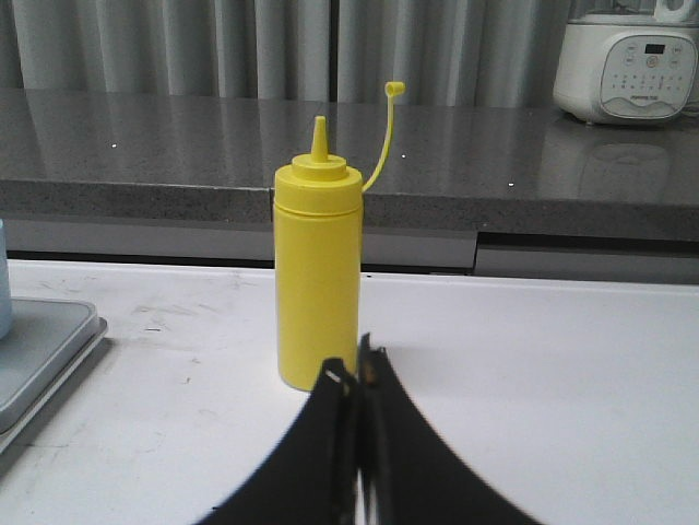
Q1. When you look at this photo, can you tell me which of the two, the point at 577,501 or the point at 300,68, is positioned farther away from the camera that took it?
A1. the point at 300,68

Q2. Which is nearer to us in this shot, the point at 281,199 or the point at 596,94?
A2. the point at 281,199

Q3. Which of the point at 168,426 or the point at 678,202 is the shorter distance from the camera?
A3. the point at 168,426

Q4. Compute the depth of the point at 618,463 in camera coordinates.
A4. 353 mm

